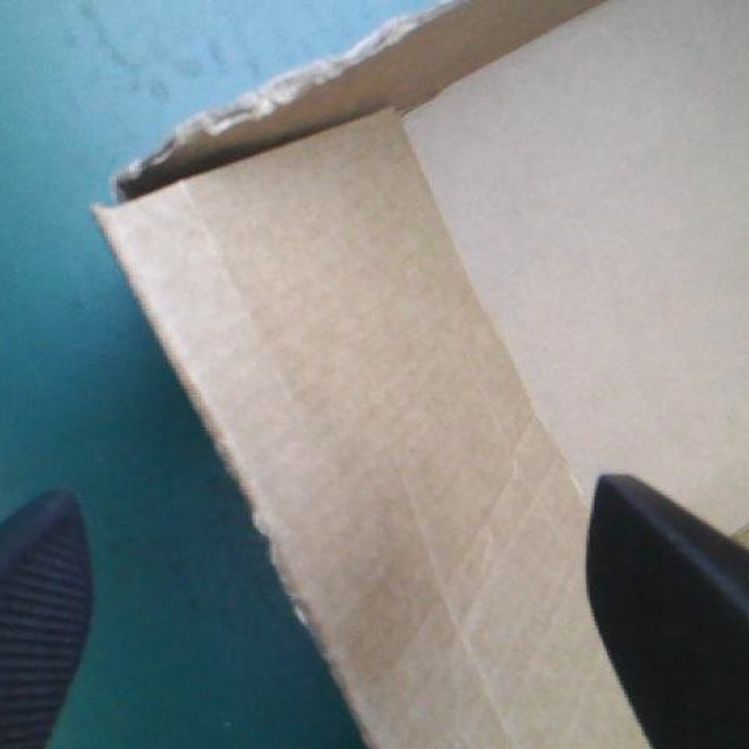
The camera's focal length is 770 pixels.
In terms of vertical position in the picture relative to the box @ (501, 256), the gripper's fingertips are further down.
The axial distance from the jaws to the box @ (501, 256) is 14.9 cm.
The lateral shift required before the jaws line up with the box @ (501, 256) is 5.7 cm to the right.
